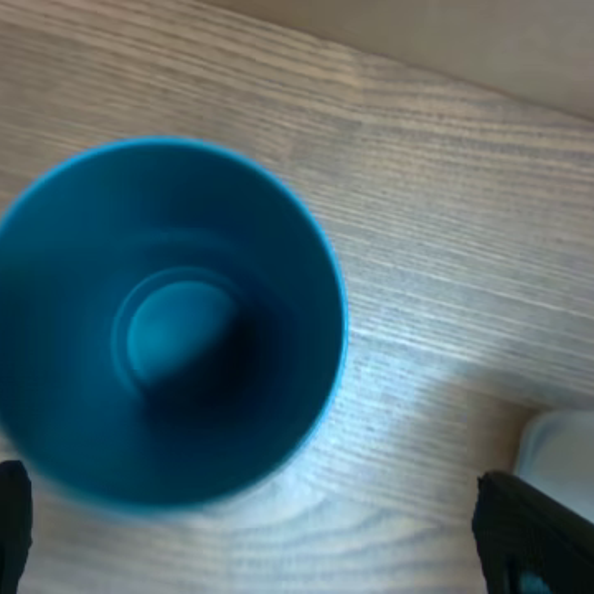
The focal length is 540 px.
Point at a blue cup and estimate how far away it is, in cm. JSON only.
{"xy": [154, 315], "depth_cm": 25.7}
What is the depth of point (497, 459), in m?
0.301
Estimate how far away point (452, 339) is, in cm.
30.7
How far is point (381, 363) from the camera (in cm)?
30.2
